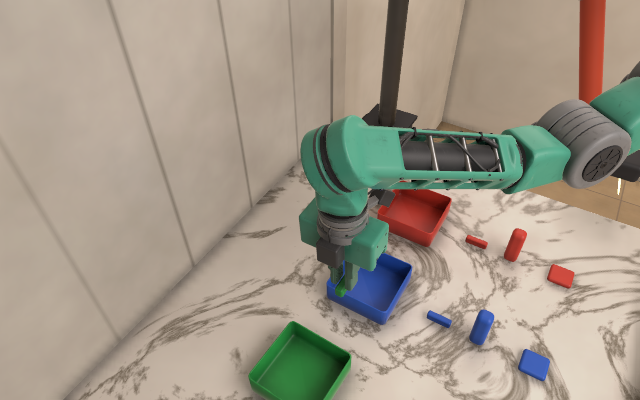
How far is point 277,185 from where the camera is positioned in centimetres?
128.7

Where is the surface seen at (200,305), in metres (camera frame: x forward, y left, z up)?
(1.019, 0.255, -0.225)

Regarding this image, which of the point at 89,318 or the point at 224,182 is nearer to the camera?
the point at 89,318

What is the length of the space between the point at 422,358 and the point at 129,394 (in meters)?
0.55

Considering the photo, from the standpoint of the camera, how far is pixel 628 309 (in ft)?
3.27

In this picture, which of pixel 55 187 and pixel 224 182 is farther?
pixel 224 182

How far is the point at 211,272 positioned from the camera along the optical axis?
108.2 cm

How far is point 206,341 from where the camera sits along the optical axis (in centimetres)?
95.9

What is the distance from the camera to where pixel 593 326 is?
3.185 feet

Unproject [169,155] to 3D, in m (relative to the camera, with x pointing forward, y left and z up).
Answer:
(0.890, 0.280, 0.083)

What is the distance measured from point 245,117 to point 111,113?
14.02 inches

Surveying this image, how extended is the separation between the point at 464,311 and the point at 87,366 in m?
0.75

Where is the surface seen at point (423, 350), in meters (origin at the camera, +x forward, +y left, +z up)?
(0.938, -0.203, -0.295)

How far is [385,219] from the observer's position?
113.6 centimetres

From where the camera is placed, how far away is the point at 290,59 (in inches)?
44.61

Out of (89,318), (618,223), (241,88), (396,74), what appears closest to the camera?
(89,318)

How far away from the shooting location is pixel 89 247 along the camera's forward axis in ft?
2.63

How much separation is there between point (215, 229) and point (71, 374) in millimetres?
406

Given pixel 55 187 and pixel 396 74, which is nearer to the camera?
pixel 55 187

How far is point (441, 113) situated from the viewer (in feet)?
10.01

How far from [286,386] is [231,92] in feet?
1.93

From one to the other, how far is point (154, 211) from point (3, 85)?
368 millimetres

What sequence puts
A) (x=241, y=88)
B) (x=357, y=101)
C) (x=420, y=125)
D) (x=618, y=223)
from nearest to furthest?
(x=241, y=88), (x=618, y=223), (x=357, y=101), (x=420, y=125)
